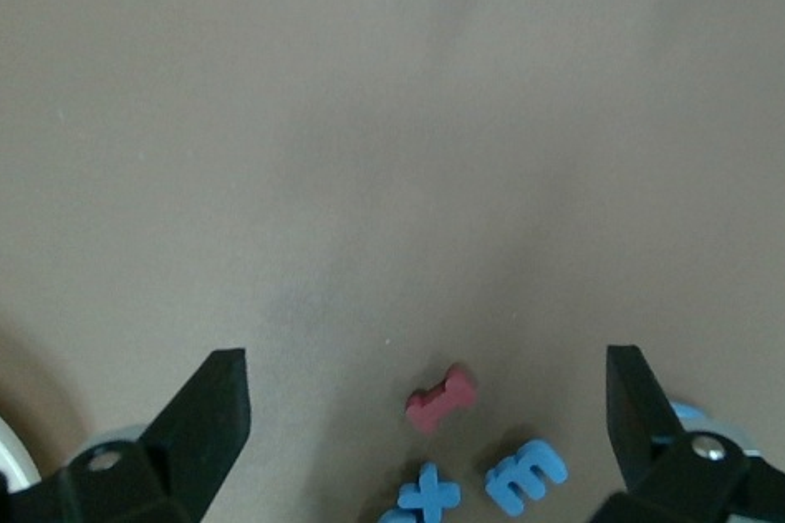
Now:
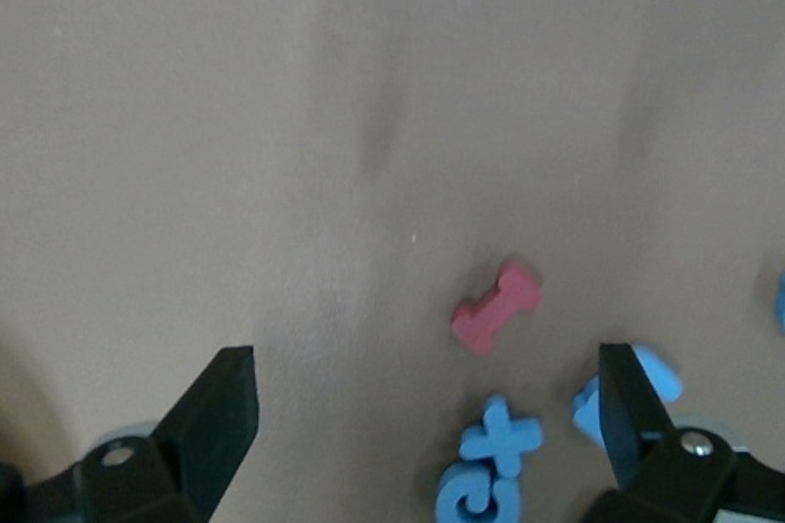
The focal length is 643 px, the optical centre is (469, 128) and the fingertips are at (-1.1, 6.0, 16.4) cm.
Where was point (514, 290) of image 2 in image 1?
[456, 390]
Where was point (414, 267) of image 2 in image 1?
[384, 362]
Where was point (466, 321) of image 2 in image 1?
[417, 409]
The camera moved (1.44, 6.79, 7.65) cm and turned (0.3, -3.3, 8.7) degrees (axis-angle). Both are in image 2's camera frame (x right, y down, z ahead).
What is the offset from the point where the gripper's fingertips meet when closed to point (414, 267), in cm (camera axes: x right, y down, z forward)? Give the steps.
Same point in image 1: (384, 362)
Lens distortion: small
Without the rotation = (384, 362) rotated by (-0.3, 3.3, -8.7) degrees = (458, 372)
Shift in y = 372 - 267 = 105 px
Pixels from centre = 372 - 128 = 244 px
Depth = (focal length * move down - pixels from centre * move ahead) / shift = (643 * 6.79 - 244 * 7.65) / 105 = (4365.97 - 1866.6) / 105 = 2499.37 / 105 = 23.8 cm
Right of the camera = (x - centre x) * depth / focal length = (414 - 469) * 23.8 / 643 = -2.0 cm
Down from the camera = (y - centre y) * depth / focal length = (267 - 128) * 23.8 / 643 = 5.1 cm
From the fingertips = (right, down, depth) - fingertips = (-2.0, 5.1, 23.8) - (-1.1, 6.0, 16.4) = (-0.9, -0.9, 7.4) cm
If I closed now, would that point be between the fingertips? no
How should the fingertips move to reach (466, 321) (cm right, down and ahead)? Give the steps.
Same point in image 1: (417, 409)
Lens distortion: small
Without the rotation = (417, 409) rotated by (-0.3, 3.3, -8.7) degrees = (497, 415)
Shift in y = 415 - 321 = 94 px
Pixels from centre = 415 - 128 = 287 px
Depth = (focal length * move down - pixels from centre * move ahead) / shift = (643 * 6.79 - 287 * 7.65) / 94 = (4365.97 - 2195.55) / 94 = 2170.42 / 94 = 23.1 cm
Right of the camera = (x - centre x) * depth / focal length = (466 - 469) * 23.1 / 643 = -0.1 cm
Down from the camera = (y - centre y) * depth / focal length = (321 - 128) * 23.1 / 643 = 6.9 cm
From the fingertips = (right, down, depth) - fingertips = (-0.1, 6.9, 23.1) - (-1.1, 6.0, 16.4) = (1.0, 0.9, 6.7) cm
If I closed now, would that point be between the fingertips? no
